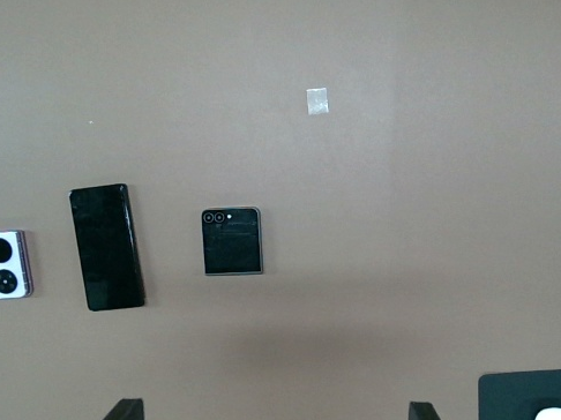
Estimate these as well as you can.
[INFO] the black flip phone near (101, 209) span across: 7.4 centimetres
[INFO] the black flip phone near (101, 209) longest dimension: 15.6 centimetres
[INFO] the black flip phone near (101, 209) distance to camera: 55.6 centimetres
